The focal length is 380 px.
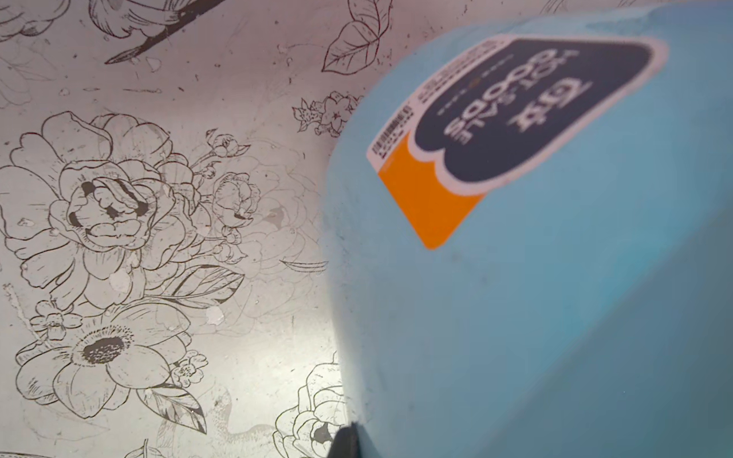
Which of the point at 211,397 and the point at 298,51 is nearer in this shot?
the point at 298,51

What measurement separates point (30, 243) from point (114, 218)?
45 millimetres

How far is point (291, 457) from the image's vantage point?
0.926 feet

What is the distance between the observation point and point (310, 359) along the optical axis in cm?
27.2

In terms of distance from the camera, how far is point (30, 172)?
22.1 centimetres

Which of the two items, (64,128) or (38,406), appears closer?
(64,128)

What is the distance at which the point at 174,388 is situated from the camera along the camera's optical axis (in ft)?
0.84

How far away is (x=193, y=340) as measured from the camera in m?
0.25

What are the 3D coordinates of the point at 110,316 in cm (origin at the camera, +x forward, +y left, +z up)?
(24.1, 15.6, -5.1)

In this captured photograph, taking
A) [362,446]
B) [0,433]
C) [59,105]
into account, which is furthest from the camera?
[0,433]

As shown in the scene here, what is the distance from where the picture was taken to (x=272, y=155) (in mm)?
245

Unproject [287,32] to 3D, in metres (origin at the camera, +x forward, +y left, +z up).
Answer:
(0.235, 0.047, 0.110)

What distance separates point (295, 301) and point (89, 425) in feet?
0.48

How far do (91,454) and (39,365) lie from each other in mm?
64

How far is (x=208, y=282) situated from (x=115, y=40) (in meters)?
0.14

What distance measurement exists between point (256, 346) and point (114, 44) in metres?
0.19

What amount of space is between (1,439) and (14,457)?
0.01m

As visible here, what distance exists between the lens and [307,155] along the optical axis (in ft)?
0.82

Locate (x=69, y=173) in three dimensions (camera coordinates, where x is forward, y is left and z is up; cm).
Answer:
(22.4, 16.8, 2.9)

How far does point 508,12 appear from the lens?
0.26 metres

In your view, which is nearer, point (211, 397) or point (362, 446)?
point (362, 446)

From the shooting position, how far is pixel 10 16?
20.7cm

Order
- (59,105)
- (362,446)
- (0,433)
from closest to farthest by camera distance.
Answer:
(362,446), (59,105), (0,433)
